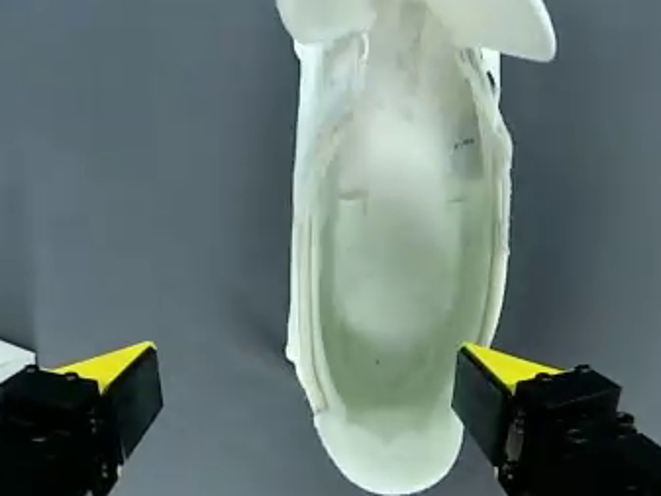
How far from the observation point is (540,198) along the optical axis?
221 millimetres

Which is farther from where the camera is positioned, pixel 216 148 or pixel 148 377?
pixel 216 148

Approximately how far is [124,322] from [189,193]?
3.68 inches

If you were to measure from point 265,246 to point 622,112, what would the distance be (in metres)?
0.245

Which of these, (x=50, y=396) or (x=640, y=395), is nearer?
(x=50, y=396)

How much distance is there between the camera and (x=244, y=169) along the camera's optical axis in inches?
8.82

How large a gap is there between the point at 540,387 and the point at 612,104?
0.761 feet

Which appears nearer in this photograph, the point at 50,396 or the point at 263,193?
the point at 50,396

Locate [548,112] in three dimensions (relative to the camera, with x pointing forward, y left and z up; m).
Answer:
(0.215, -0.133, 0.077)

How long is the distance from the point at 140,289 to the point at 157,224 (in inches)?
1.65

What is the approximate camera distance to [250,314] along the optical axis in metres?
0.232

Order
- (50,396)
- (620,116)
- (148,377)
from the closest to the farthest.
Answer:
1. (50,396)
2. (148,377)
3. (620,116)

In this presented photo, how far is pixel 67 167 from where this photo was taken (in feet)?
0.745

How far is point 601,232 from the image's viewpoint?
0.726 ft

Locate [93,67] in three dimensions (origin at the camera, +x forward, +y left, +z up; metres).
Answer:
(0.220, 0.156, 0.114)

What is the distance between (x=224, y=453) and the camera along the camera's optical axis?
242mm

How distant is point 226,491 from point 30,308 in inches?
7.36

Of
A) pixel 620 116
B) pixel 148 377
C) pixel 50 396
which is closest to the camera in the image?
pixel 50 396

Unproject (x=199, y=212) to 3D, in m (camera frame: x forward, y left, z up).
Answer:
(0.227, 0.075, 0.019)

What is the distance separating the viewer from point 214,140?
22.3 centimetres

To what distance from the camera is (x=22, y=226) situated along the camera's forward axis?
0.761 feet

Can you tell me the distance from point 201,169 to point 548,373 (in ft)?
0.665

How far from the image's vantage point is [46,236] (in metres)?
0.232
